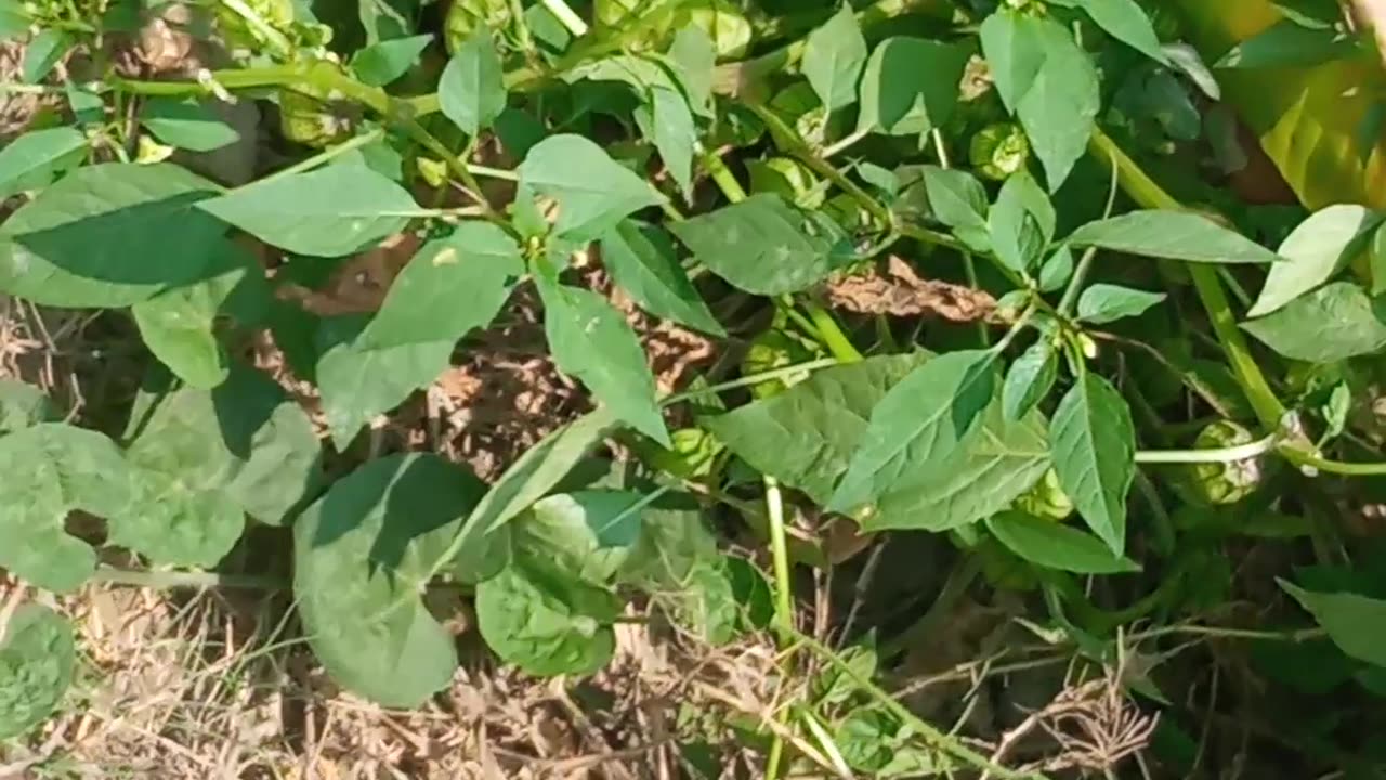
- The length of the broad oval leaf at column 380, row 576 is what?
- about 2.5 inches
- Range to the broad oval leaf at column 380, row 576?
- about 27.6 inches
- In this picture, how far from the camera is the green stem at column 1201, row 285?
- about 26.1 inches
